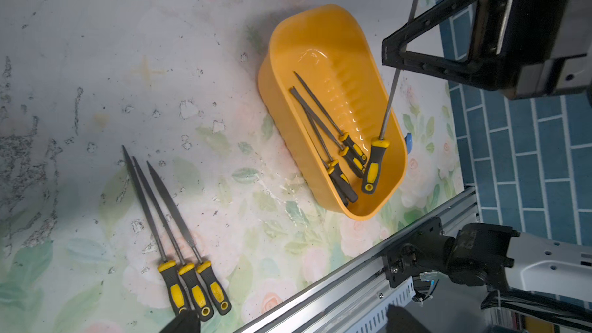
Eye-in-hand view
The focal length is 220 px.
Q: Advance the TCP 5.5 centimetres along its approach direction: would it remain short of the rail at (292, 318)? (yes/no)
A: yes
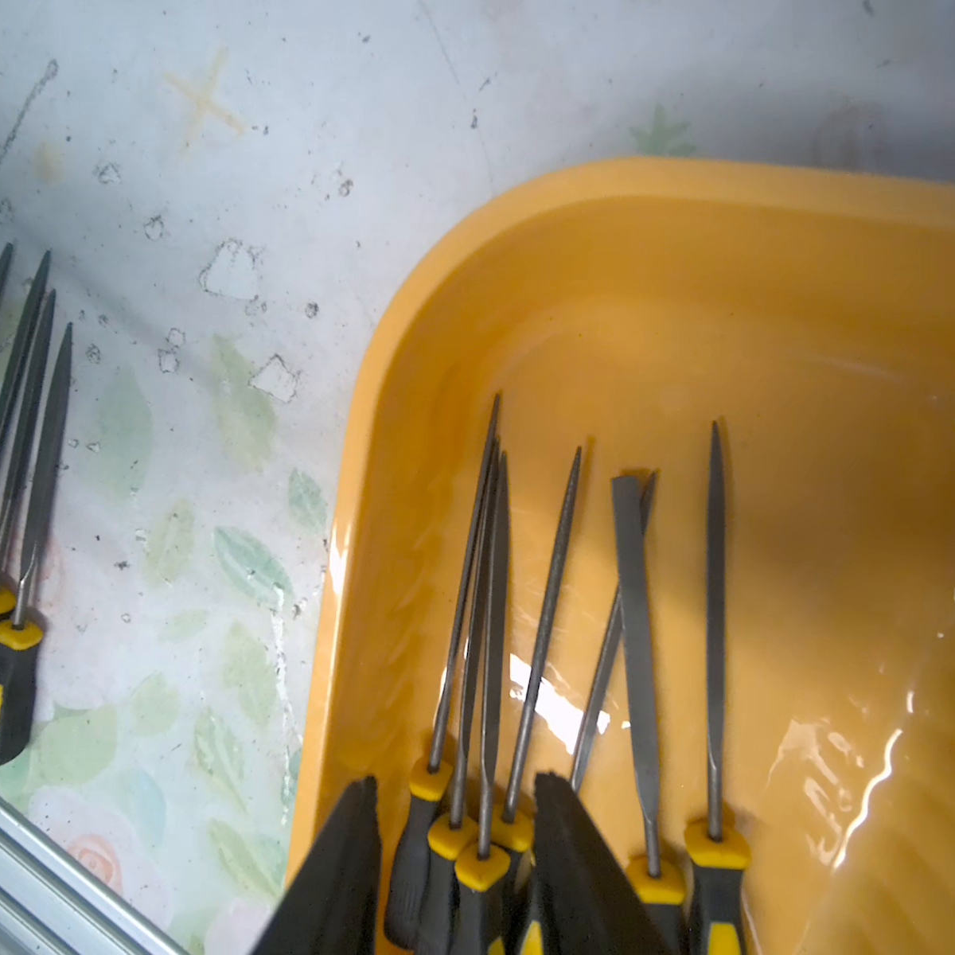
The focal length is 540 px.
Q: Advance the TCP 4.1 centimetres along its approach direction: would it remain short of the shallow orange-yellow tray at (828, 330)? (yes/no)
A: yes
